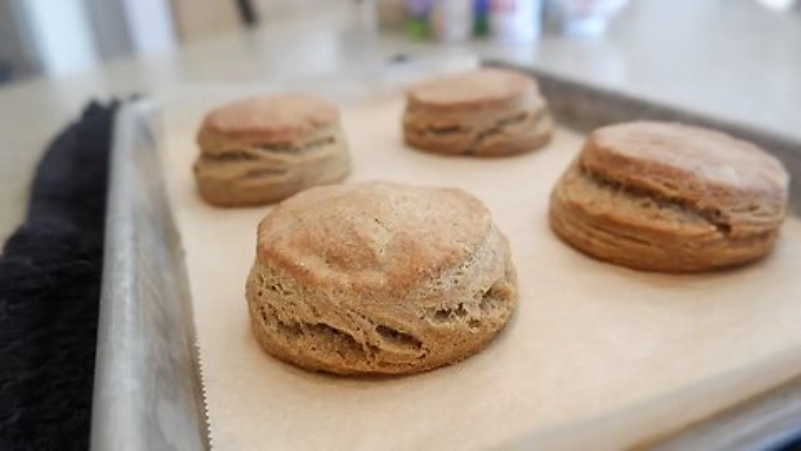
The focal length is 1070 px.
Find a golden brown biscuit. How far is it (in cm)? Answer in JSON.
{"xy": [377, 279], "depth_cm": 26.9}
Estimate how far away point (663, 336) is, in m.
0.281
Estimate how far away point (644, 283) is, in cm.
30.8
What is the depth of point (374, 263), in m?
0.273
